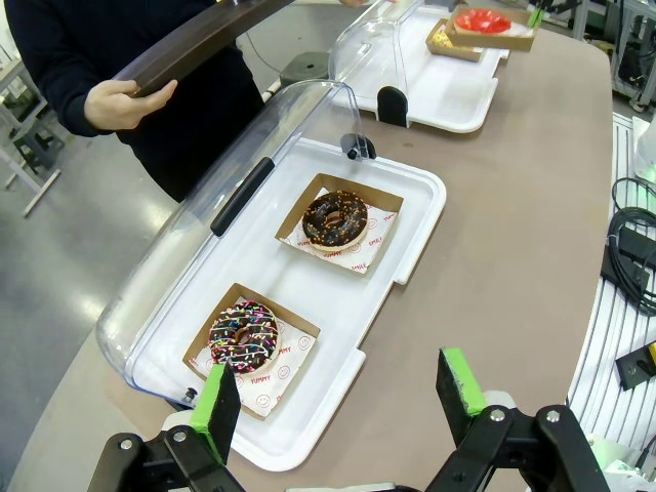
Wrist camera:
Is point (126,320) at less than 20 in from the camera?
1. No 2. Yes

2

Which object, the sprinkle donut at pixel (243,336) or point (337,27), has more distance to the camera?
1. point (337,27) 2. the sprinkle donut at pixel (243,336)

1

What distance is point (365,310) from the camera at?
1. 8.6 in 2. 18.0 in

2

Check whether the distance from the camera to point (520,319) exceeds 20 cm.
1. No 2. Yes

2

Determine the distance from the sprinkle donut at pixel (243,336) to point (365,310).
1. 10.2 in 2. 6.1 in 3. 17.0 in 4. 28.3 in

2

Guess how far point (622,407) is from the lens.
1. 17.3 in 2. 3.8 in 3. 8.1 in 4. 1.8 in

1

